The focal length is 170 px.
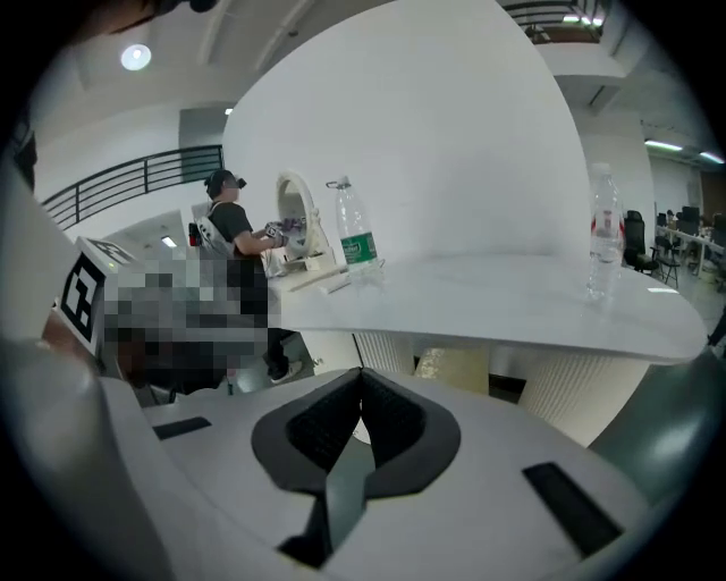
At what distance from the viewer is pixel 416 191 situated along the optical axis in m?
0.676

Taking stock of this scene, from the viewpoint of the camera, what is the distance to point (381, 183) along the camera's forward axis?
76.5 centimetres

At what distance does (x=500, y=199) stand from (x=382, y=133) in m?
0.597

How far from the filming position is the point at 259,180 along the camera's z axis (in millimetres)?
1532

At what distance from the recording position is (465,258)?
0.589 meters

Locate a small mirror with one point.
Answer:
[297,215]

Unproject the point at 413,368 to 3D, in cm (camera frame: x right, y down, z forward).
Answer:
(19.7, 32.0, 62.5)

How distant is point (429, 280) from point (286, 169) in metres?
1.435

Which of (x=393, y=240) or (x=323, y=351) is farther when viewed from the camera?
(x=393, y=240)

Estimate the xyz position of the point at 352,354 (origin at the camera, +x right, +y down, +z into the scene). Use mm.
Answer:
(-31, 190, 463)

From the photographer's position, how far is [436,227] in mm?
686

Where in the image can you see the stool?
(467, 369)

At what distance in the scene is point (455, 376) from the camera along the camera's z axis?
0.533m

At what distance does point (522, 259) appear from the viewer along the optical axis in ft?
1.394

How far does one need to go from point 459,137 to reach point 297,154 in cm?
110.4

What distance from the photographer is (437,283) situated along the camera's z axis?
0.424m

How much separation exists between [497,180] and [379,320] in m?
0.649

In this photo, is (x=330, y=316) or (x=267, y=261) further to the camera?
(x=267, y=261)

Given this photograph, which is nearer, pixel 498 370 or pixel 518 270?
pixel 518 270
